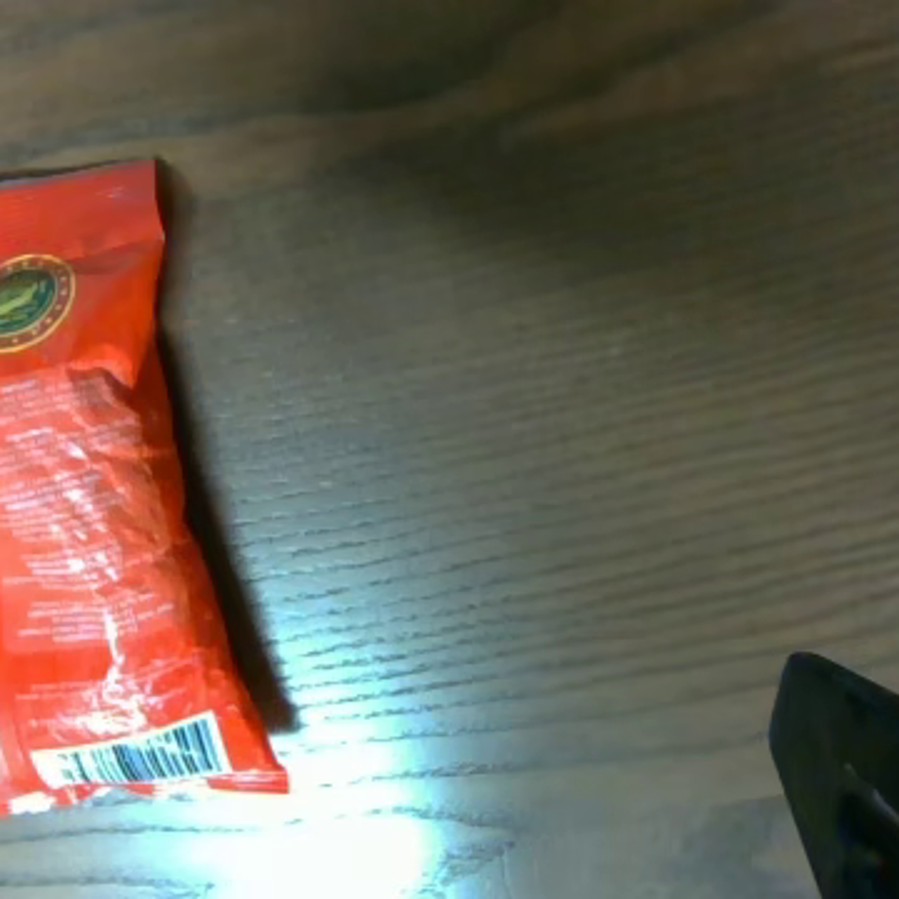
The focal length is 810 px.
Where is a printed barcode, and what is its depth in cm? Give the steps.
Location: (171, 752)
Edges: (46, 781), (221, 741)
Apparent span = √((221 - 46)² + (781 - 741)²) = 180 px
Actual span ≈ 4.3 cm
Depth = focal length · actual span / apparent span = 810 · 4.3 / 180 = 19.4 cm
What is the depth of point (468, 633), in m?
0.21
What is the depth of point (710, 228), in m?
0.20
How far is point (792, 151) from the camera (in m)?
0.19
